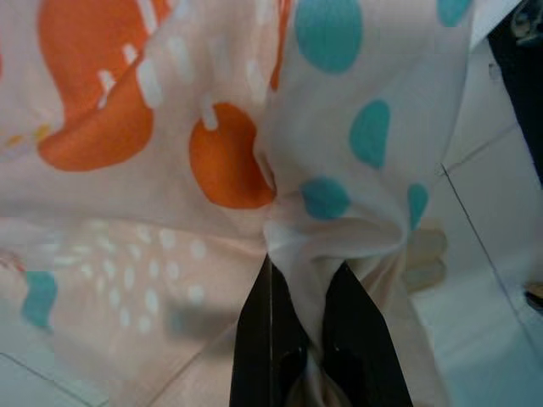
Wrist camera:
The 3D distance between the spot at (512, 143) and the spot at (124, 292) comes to 1008mm.
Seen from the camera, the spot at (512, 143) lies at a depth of 875mm.
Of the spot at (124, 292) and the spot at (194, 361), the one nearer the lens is the spot at (194, 361).
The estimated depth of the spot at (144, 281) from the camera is 141mm.
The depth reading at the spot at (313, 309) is 71mm.
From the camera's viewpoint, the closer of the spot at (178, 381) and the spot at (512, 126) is the spot at (178, 381).
